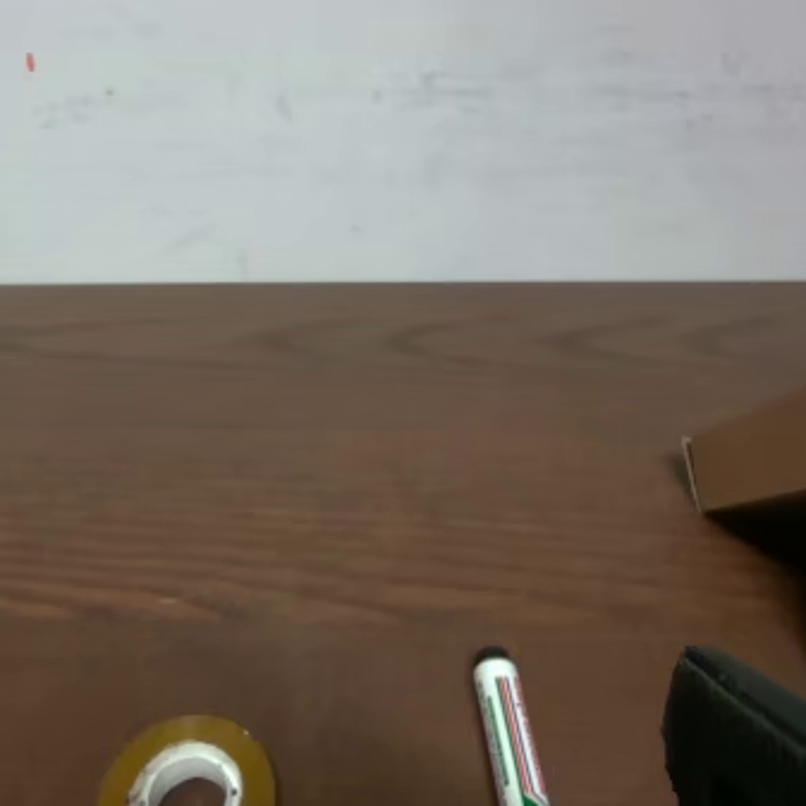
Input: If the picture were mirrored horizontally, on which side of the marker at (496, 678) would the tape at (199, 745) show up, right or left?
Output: right
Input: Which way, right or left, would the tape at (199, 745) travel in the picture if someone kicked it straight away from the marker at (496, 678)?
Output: left
